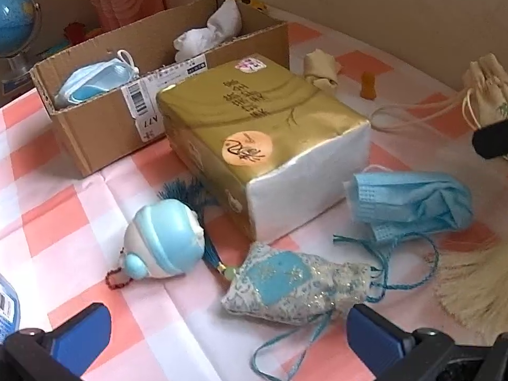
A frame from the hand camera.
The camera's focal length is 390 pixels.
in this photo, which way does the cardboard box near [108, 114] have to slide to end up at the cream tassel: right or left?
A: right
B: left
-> A
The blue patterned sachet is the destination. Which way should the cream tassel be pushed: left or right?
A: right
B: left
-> B
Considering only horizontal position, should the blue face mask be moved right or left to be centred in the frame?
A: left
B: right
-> A
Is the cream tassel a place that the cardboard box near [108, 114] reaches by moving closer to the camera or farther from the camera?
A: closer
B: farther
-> A
